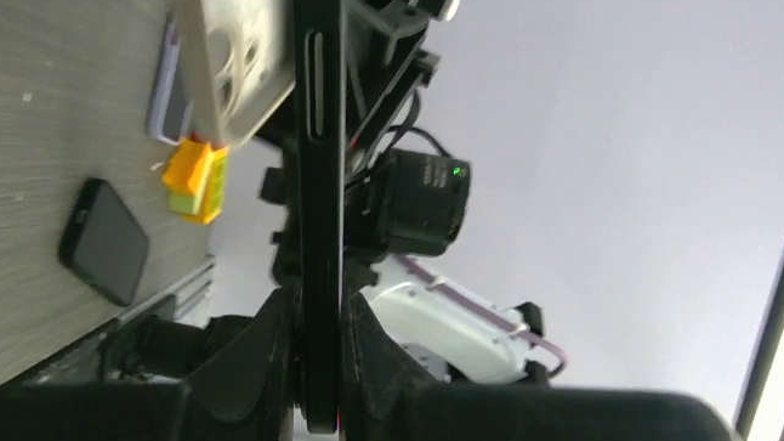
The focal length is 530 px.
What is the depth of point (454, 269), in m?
0.88
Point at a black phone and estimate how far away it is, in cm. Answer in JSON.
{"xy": [104, 243], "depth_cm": 44.0}
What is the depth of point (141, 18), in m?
0.45
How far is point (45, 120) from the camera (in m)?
0.34
